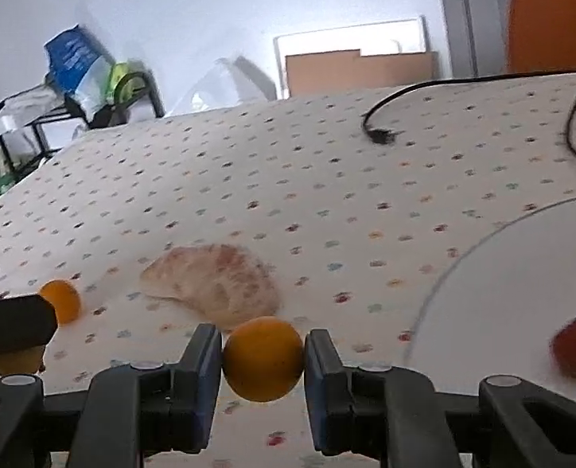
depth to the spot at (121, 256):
382 mm
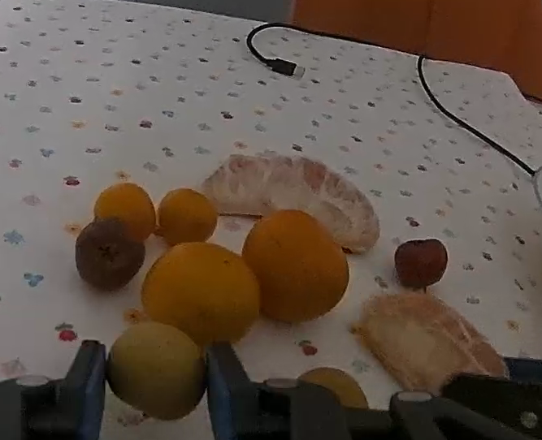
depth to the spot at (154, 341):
144 mm
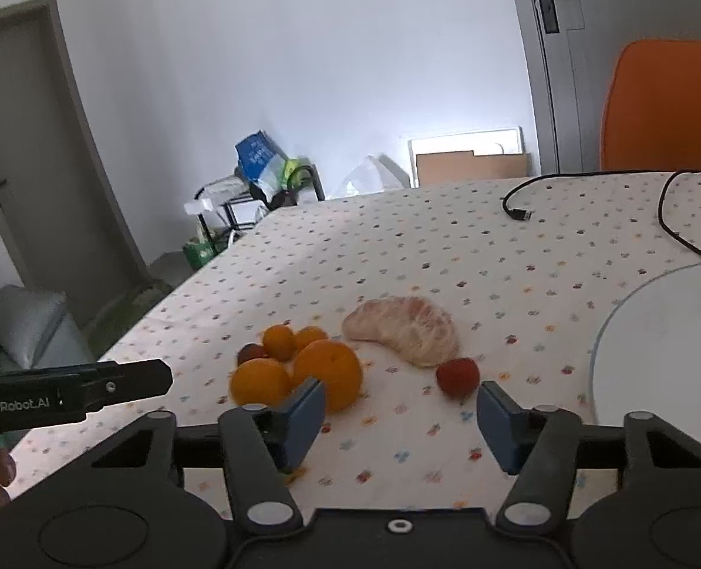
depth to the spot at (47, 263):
2167 mm
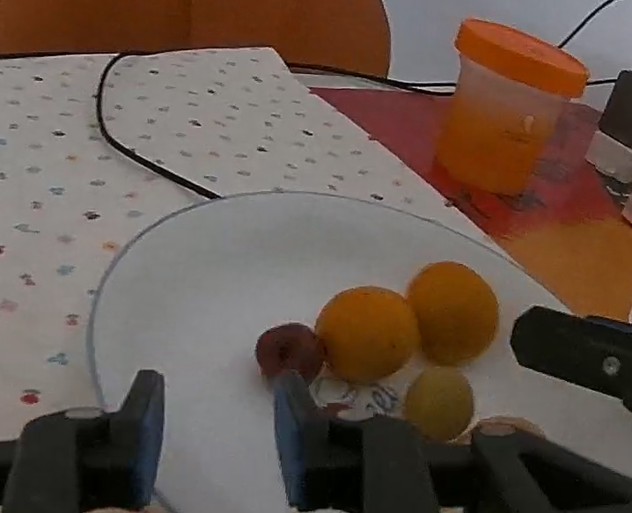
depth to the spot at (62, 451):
86 mm
